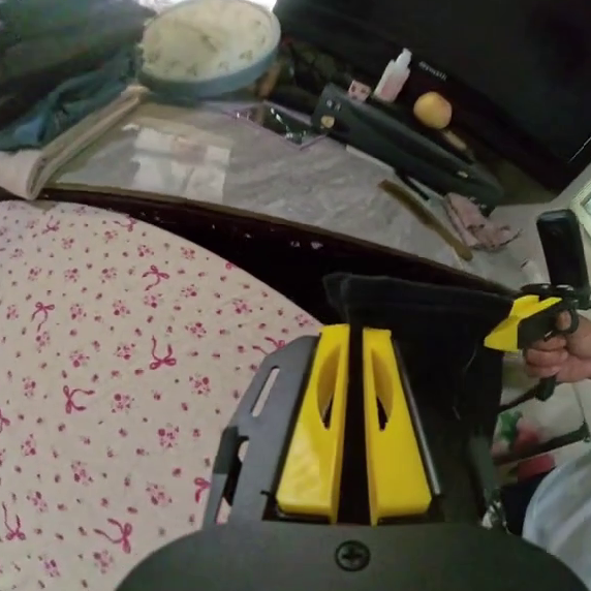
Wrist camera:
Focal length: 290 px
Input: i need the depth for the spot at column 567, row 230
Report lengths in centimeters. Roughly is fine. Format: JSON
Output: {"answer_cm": 19}
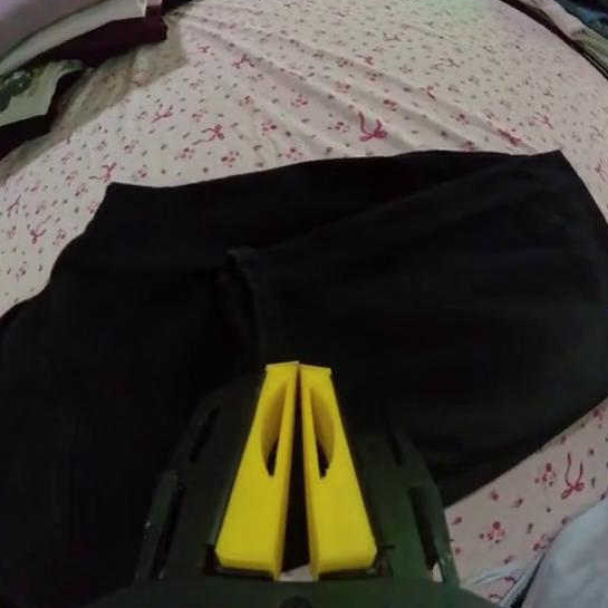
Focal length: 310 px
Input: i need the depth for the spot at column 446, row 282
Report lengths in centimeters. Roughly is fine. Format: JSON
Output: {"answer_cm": 19}
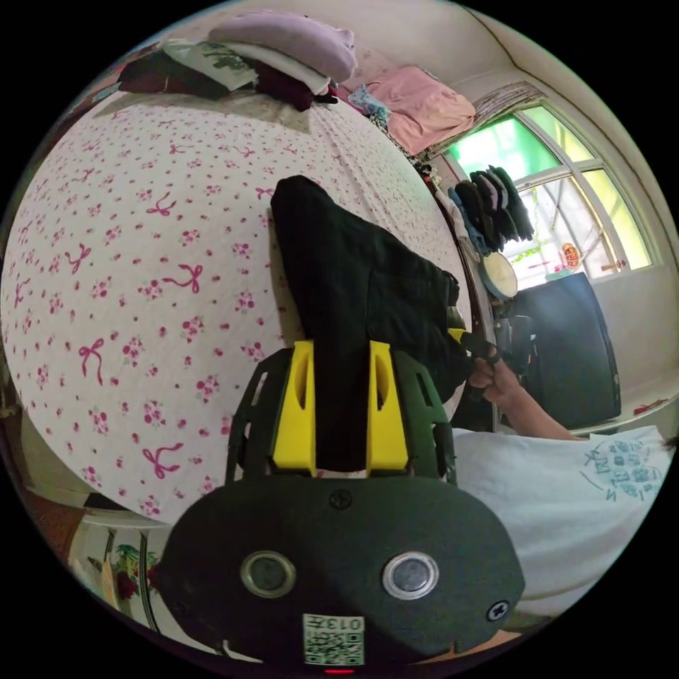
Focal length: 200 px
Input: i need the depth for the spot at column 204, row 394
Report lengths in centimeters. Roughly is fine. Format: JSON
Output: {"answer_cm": 13}
